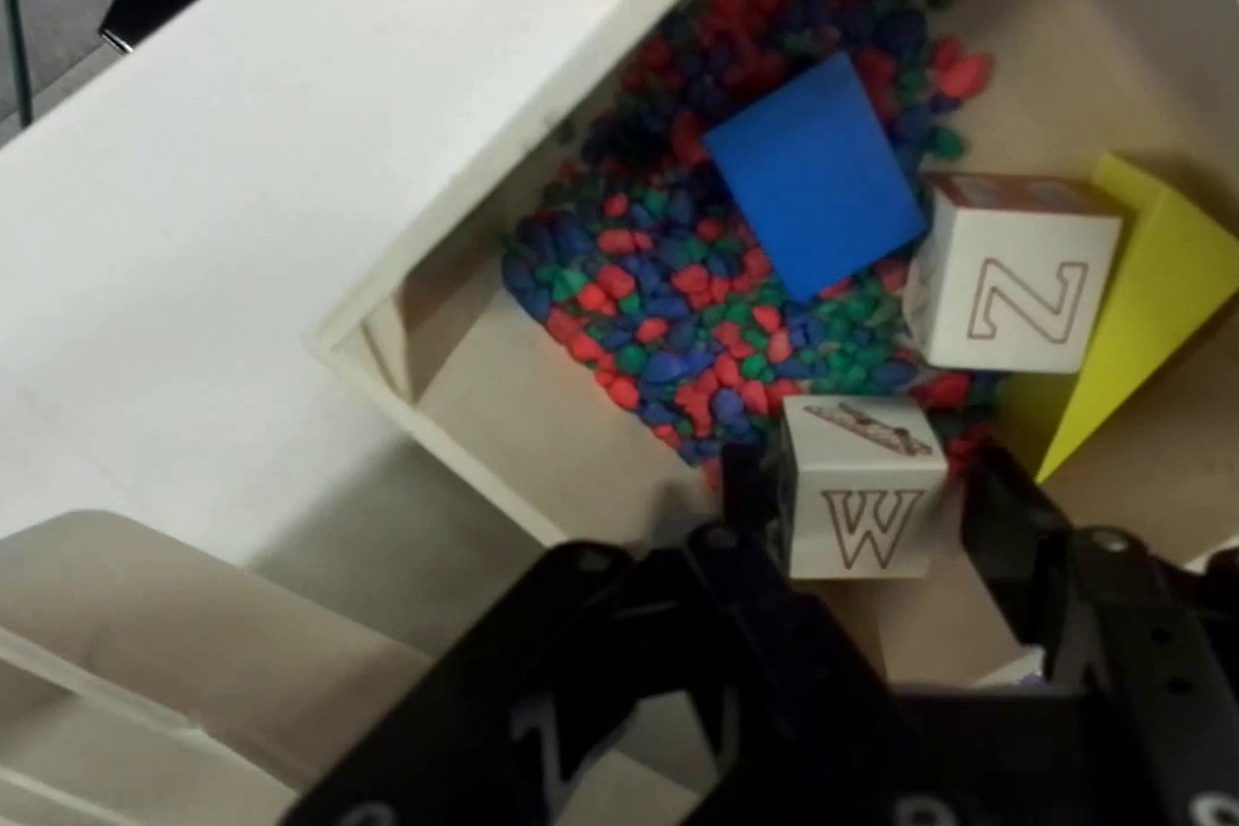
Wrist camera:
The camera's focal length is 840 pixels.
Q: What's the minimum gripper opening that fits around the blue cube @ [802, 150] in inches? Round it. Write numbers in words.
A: one inch
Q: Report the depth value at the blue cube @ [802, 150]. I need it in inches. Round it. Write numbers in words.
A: six inches
